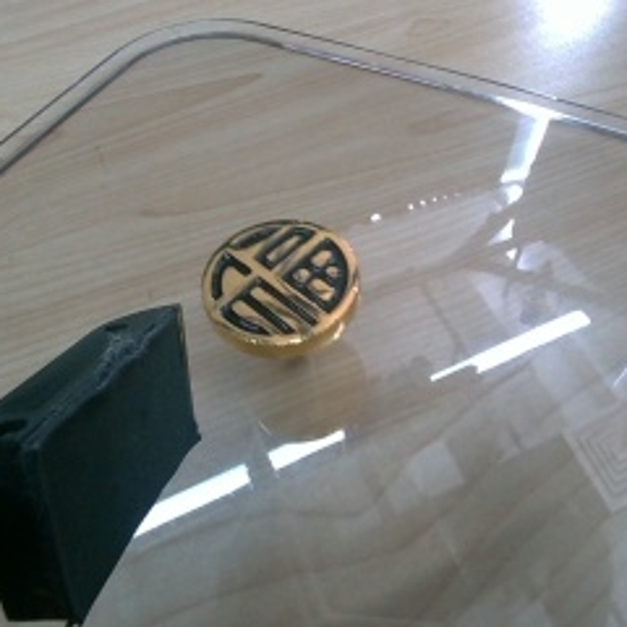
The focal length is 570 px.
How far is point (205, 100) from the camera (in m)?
0.206
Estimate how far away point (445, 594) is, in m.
0.117
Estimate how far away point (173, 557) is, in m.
0.120
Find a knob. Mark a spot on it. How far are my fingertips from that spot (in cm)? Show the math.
Where the fingertips would meet: at (442, 351), depth ≈ 11.4 cm
Knob: at (280, 286), depth ≈ 11.9 cm
Forward = object depth - fingertip depth = 11.9 - 11.4 = 0.5 cm
Right of the fingertips ≈ -3.3 cm
Down from the fingertips ≈ -1.3 cm
Total distance = sqrt(forward^2 + right^2 + down^2) = sqrt(0.5^2 + (-3.3)^2 + (-1.3)^2) = 3.6 cm
